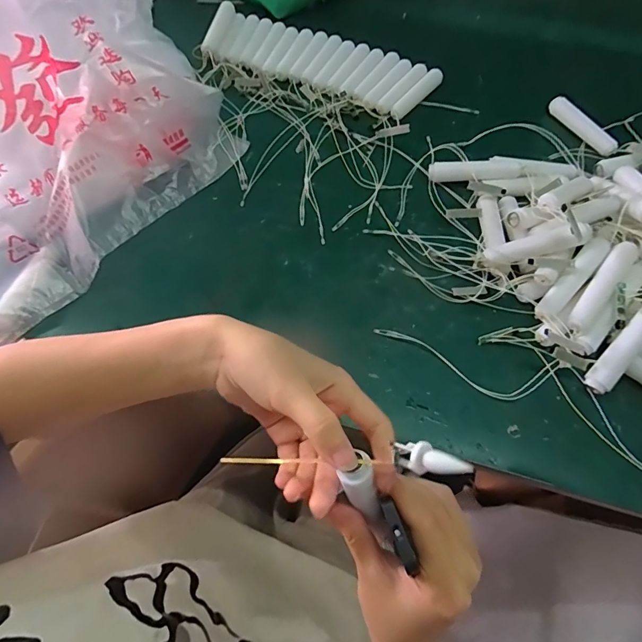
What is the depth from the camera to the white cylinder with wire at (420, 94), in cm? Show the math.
Edges: (393, 117), (441, 71)
Actual size parallel to the image plane ≈ 7.9 cm
Size in pixels = √((441 − 393)² + (117 − 71)²) = 66 px
Focal length ≈ 430 px
Distance = focal length × actual size / size in pixels = 430 × 7.9 / 66 = 51.5 cm
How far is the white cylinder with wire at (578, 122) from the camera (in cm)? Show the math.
Edges: (551, 100), (614, 152)
Actual size parallel to the image plane ≈ 9.0 cm
Size in pixels = √((614 − 551)² + (152 − 100)²) = 82 px
Distance = focal length × actual size / size in pixels = 430 × 9.0 / 82 = 47.2 cm
